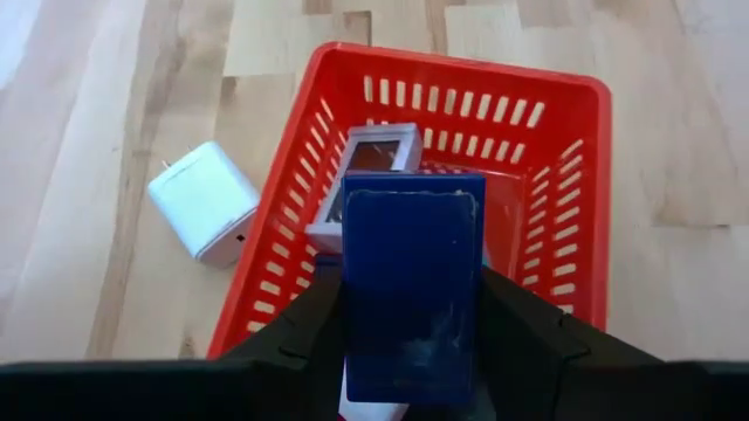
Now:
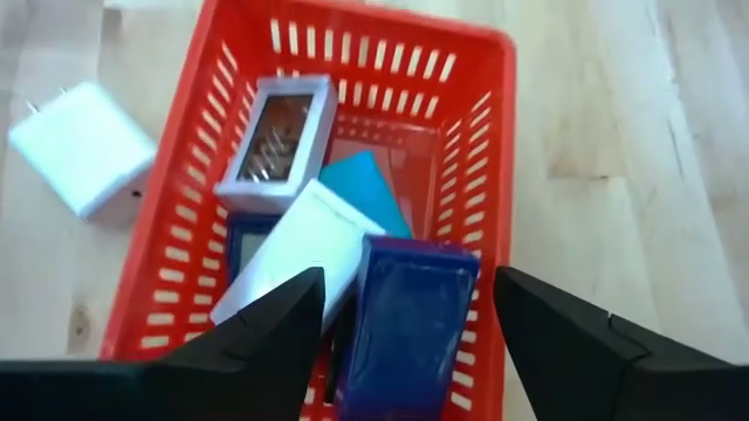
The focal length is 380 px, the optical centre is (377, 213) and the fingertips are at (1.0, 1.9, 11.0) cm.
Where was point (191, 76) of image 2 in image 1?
[293, 128]
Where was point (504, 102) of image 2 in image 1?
[599, 145]
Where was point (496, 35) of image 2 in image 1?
[590, 82]
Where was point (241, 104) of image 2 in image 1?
[333, 151]
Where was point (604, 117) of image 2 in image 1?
[719, 160]
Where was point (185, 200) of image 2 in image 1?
[280, 239]
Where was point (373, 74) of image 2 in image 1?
[459, 122]
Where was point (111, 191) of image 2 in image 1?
[221, 234]
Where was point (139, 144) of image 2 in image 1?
[246, 194]
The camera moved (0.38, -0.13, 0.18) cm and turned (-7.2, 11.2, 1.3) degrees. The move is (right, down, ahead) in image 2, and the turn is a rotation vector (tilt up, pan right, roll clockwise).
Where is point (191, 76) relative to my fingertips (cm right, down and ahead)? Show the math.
Match in image 1: (293, 128)
Lens distortion: small, but the shift is too small to rely on once the turn is undone
Depth by eye: about 12.3 cm
Right of the camera = (x - centre x) * depth / focal length = (191 - 377) * 12.3 / 380 = -6.0 cm
Down from the camera = (y - centre y) * depth / focal length = (76 - 213) * 12.3 / 380 = -4.4 cm
Offset = (right, down, depth) - fingertips = (-6.0, -4.4, 12.3) - (1.0, 1.9, 11.0) = (-7.0, -6.3, 1.3) cm
Would closing now pinch that exact spot? no
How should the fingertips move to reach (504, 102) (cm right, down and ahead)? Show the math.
Match in image 1: (599, 145)
Lens distortion: small
Corrected for the turn = (599, 145) rotated by (7.2, -11.2, -1.3) degrees = (511, 99)
Parallax in x = 511 - 504 = 7 px, too small to triangulate
Depth by eye: about 13.4 cm
Right of the camera = (x - centre x) * depth / focal length = (504 - 377) * 13.4 / 380 = 4.5 cm
Down from the camera = (y - centre y) * depth / focal length = (102 - 213) * 13.4 / 380 = -3.9 cm
Offset = (right, down, depth) - fingertips = (4.5, -3.9, 13.4) - (1.0, 1.9, 11.0) = (3.5, -5.8, 2.4) cm
Would closing now pinch that exact spot? no
